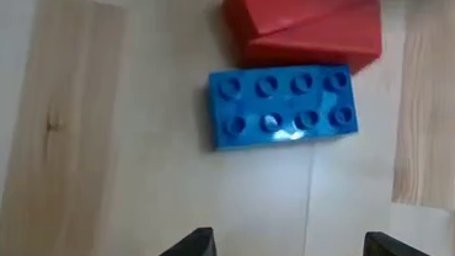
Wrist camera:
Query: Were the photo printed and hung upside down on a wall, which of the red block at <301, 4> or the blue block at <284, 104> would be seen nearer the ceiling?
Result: The blue block
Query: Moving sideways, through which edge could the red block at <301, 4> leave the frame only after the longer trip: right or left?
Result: Left
